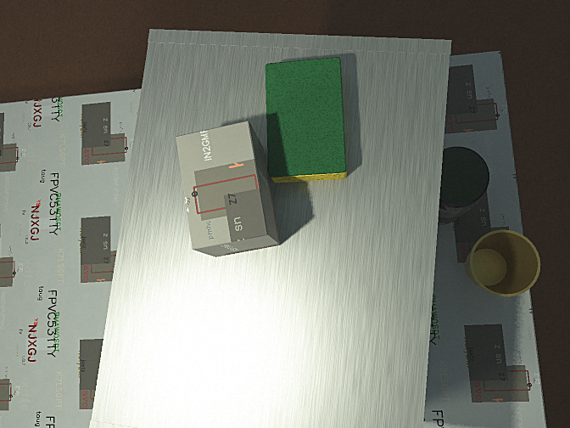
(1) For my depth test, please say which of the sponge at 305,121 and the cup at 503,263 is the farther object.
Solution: cup
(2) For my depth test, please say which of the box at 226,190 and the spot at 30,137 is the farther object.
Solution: spot at 30,137
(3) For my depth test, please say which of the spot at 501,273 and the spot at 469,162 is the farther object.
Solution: spot at 501,273
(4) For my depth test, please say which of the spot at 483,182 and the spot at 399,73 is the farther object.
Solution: spot at 483,182
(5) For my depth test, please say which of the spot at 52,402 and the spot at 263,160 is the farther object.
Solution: spot at 52,402
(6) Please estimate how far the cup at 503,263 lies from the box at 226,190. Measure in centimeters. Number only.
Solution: 46.0
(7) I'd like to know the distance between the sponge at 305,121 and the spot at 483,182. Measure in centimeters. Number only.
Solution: 25.1
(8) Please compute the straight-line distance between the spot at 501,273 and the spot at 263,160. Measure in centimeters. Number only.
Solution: 41.0
